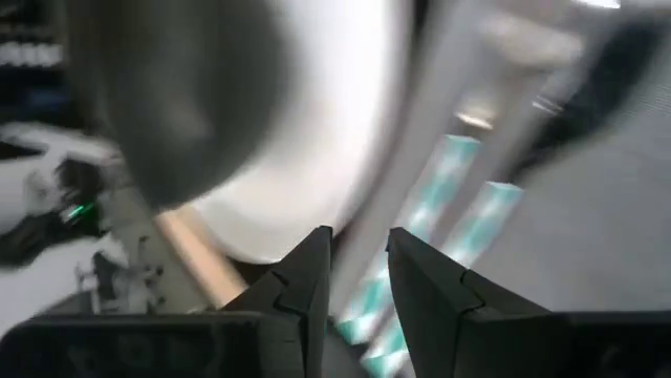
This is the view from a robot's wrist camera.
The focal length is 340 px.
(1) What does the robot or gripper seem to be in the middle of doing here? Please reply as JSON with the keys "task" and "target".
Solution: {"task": "reaching toward tableware, perhaps to pick it up", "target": "utensils with teal and white handles"}
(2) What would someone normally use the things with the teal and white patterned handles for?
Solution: Eating food
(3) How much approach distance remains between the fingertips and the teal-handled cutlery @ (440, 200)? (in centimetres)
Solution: ~2.8 cm
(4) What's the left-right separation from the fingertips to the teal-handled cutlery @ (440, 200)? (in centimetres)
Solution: 3.1 cm right
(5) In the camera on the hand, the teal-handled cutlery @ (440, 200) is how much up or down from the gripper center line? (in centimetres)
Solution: 0.4 cm up
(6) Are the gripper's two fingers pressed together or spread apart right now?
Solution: The two fingers are spread apart, with a gap between them.
